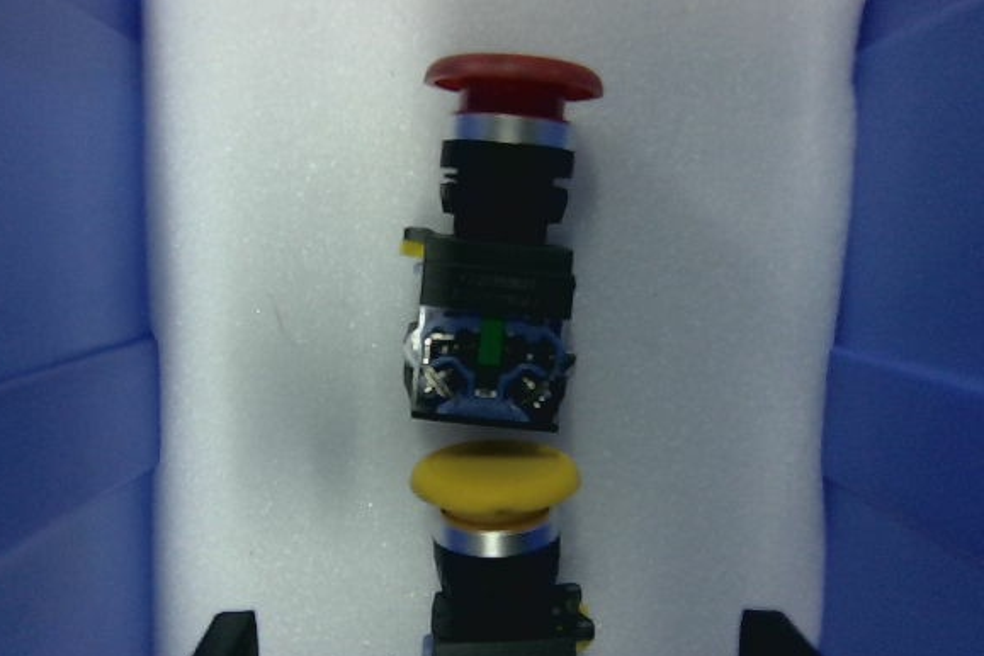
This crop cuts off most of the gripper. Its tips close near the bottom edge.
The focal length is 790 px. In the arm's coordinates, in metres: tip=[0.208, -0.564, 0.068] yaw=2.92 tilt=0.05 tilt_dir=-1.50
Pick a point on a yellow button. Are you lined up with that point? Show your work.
Yellow button: at (498, 480)
Spot straight below the gripper: (501, 593)
Error right in the image ≈ -0.001 m
Error up in the image ≈ 0.026 m
Image right, in the arm's axes = (cos(yaw), sin(yaw)) = (cos(2.92), sin(2.92)) = (-0.976, 0.220)
Image up, in the arm's axes = (-sin(yaw), cos(yaw)) = (-0.220, -0.976)
Move = error right × image right + error up × image up = -0.001 × (-0.976, 0.220) + 0.026 × (-0.220, -0.976) = (-0.005, -0.026) m
New position = tip + move = (0.208, -0.564) + (-0.005, -0.026) = (0.203, -0.590) m
Distance to move = √((-0.005)² + (-0.026)²) = 0.026 m
Lined up (within 0.02 m)? 0.026 ≥ 0.02, so no
